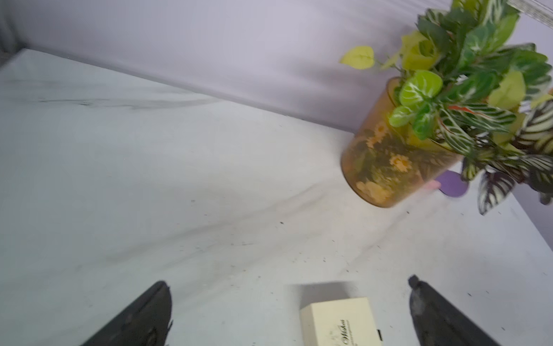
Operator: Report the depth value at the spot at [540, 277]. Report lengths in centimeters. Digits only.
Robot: 47.2
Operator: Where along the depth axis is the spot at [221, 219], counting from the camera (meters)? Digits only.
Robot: 0.341
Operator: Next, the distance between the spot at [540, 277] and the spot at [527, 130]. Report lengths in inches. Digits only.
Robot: 17.4
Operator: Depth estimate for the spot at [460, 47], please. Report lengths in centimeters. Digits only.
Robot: 23.8
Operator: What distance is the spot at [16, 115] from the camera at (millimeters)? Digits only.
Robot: 337
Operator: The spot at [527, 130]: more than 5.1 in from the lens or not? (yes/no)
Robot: yes
